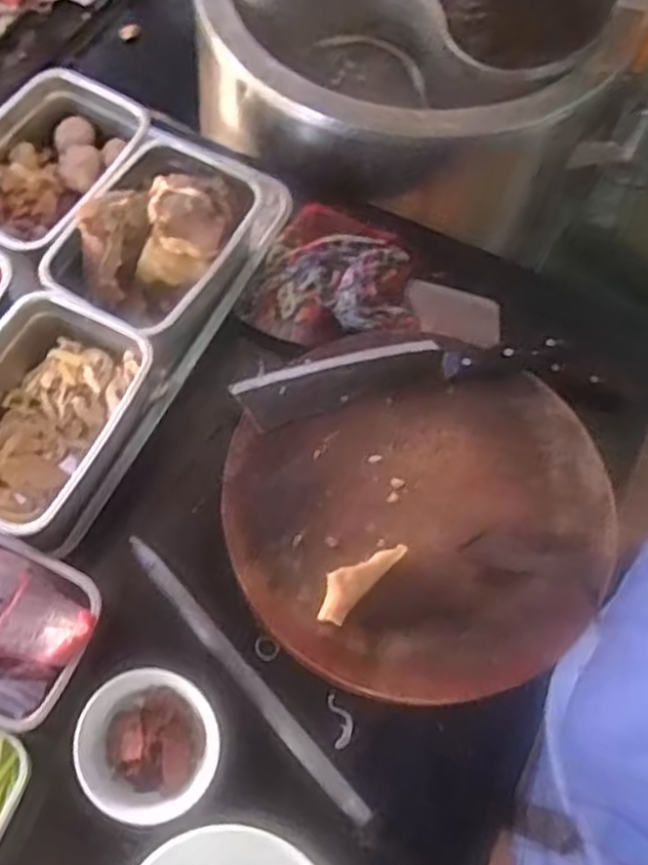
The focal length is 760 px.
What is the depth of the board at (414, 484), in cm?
67.2
